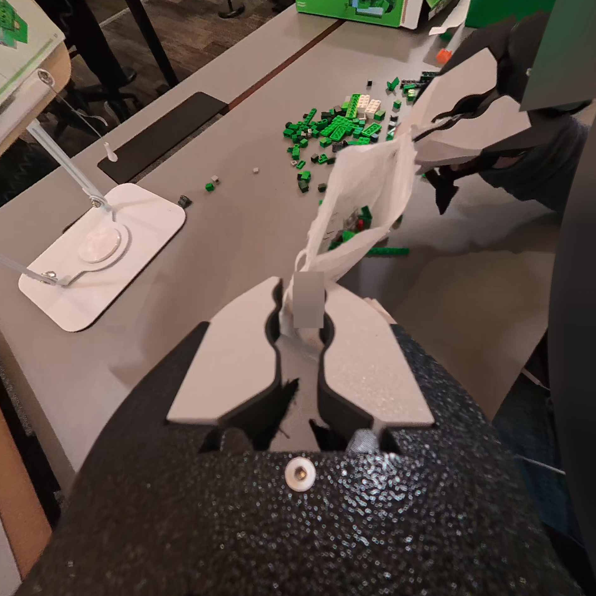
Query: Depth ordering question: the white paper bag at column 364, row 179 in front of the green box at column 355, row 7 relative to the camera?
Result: yep
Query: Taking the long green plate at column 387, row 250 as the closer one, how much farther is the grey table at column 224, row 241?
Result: 0.047 m
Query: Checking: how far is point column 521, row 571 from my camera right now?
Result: 0.039 m
